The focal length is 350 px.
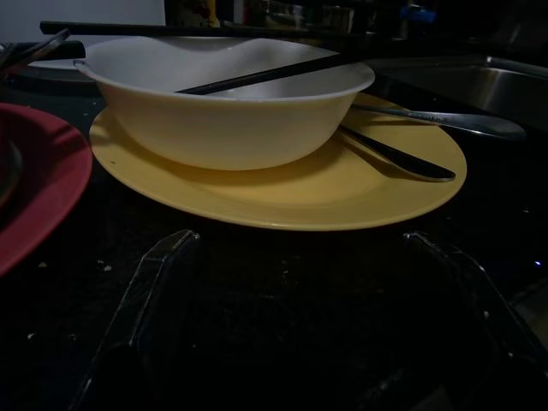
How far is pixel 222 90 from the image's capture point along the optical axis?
23.0 cm

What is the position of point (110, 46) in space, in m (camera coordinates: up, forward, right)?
(0.088, 0.198, -0.094)

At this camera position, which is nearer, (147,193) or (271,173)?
(147,193)

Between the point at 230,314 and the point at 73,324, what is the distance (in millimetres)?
46

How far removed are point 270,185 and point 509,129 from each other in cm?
15.7

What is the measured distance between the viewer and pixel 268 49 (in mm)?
247

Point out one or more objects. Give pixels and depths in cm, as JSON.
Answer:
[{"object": "black chopstick", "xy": [274, 74], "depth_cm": 22.3}]

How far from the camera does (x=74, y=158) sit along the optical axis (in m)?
0.154

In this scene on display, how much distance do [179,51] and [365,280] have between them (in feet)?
0.632

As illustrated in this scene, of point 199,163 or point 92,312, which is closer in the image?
point 92,312

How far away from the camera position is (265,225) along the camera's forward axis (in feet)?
0.394

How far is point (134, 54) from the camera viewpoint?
8.34 inches

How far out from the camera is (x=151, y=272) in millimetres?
76

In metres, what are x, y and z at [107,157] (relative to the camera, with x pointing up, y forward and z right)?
(0.019, 0.153, -0.074)

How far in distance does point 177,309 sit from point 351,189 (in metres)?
0.124

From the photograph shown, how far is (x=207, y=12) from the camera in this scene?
44.9 cm

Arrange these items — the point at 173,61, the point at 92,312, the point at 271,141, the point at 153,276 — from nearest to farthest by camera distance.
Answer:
the point at 153,276 < the point at 92,312 < the point at 271,141 < the point at 173,61

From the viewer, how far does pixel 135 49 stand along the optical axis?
0.213m
